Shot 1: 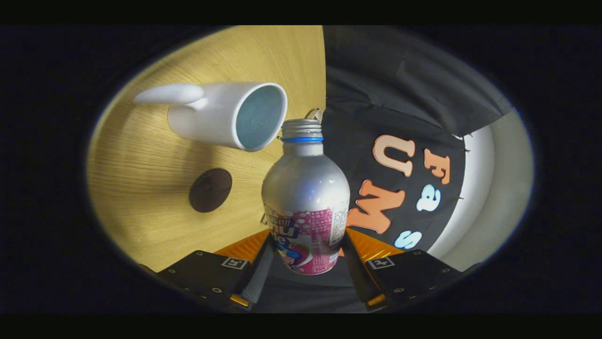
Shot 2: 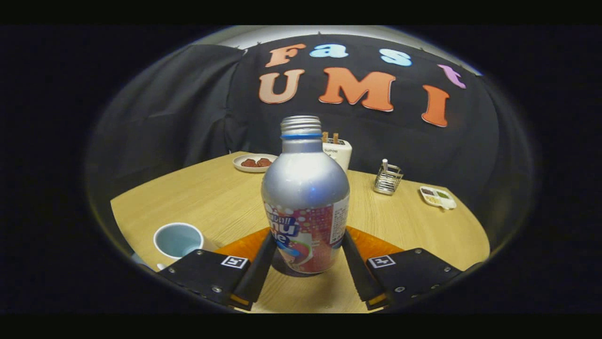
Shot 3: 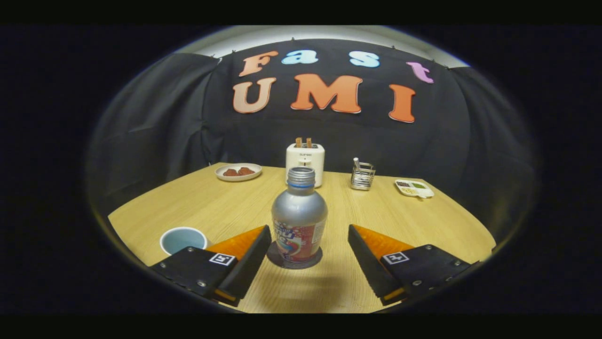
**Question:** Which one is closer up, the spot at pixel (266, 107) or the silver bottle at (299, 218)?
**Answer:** the silver bottle at (299, 218)

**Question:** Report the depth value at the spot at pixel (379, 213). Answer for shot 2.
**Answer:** approximately 35 centimetres

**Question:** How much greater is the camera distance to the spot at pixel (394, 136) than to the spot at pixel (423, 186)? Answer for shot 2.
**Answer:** approximately 14 centimetres

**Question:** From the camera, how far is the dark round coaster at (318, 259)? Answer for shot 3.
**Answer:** approximately 21 centimetres

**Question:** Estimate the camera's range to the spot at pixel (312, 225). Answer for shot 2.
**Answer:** approximately 10 centimetres

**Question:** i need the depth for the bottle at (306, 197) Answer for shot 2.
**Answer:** approximately 9 centimetres

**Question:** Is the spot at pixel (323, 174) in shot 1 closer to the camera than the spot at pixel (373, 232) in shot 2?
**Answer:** yes

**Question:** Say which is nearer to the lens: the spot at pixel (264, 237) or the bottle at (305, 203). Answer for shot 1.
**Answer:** the bottle at (305, 203)

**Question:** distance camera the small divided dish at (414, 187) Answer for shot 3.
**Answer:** approximately 51 centimetres

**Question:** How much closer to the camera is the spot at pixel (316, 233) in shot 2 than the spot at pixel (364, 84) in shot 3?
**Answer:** 54 centimetres

